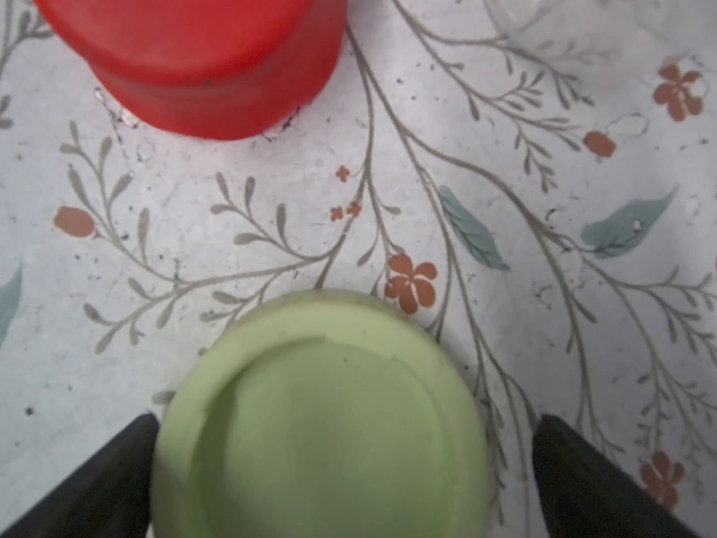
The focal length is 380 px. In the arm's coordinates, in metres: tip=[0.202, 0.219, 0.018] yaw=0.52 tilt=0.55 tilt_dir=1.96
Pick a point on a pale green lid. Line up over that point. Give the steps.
Pale green lid: pixel (321, 460)
Where the gripper would land: (351, 440)
Offset right in the image ≈ -0.007 m
Offset up in the image ≈ -0.005 m
Image right, in the arm's axes = (cos(yaw), sin(yaw)) = (cos(0.52), sin(0.52)) = (0.868, 0.497)
Image up, in the arm's axes = (-sin(yaw), cos(yaw)) = (-0.497, 0.868)
Move = offset right × image right + offset up × image up = -0.007 × (0.868, 0.497) + (-0.005) × (-0.497, 0.868) = (-0.004, -0.008) m
Goal = tip + move = (0.202, 0.219) + (-0.004, -0.008) = (0.198, 0.211) m
Length of the move = √((-0.004)² + (-0.008)²) = 0.009 m
Already lined up (within 0.02 m)? 0.009 < 0.02, so yes
